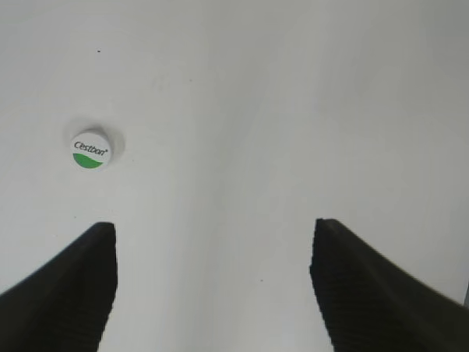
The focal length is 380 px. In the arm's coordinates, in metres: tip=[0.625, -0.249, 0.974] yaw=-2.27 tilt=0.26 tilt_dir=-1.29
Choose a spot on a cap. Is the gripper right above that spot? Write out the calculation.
Cap: pixel (91, 150)
Going straight down, the gripper lands at: (177, 151)
Offset right in the image ≈ -0.065 m
Offset up in the image ≈ 0.004 m
Image right, in the arm's axes = (cos(yaw), sin(yaw)) = (cos(-2.27), sin(-2.27)) = (-0.644, -0.765)
Image up, in the arm's axes = (-sin(yaw), cos(yaw)) = (0.765, -0.644)
Move = offset right · image right + offset up · image up = -0.065 · (-0.644, -0.765) + 0.004 · (0.765, -0.644) = (0.045, 0.047) m
Goal = tip + move = (0.625, -0.249) + (0.045, 0.047) = (0.670, -0.202) m
Distance to move = √(0.045² + 0.047²) = 0.065 m
Lined up (within 0.02 m)? 0.065 ≥ 0.02, so no
